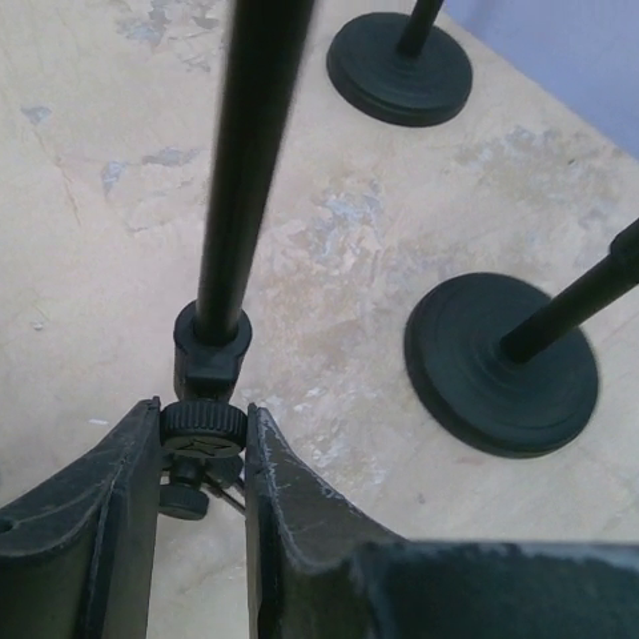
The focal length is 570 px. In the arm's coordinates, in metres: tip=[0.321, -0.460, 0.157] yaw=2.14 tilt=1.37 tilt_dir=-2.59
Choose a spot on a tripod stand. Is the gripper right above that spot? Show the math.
Tripod stand: pixel (242, 160)
Where the gripper would land: (204, 418)
Gap right in the picture ≈ 0.002 m
Gap up in the picture ≈ 0.009 m
Picture right, in the arm's axes = (cos(yaw), sin(yaw)) = (cos(2.14), sin(2.14)) = (-0.539, 0.842)
Picture up, in the arm's axes = (-sin(yaw), cos(yaw)) = (-0.842, -0.539)
Move = gap right · picture right + gap up · picture up = 0.002 · (-0.539, 0.842) + 0.009 · (-0.842, -0.539) = (-0.009, -0.003) m
New position = tip + move = (0.321, -0.460) + (-0.009, -0.003) = (0.312, -0.463) m
Length of the move = √((-0.009)² + (-0.003)²) = 0.009 m
Lined up (within 0.02 m)? 0.009 < 0.02, so yes
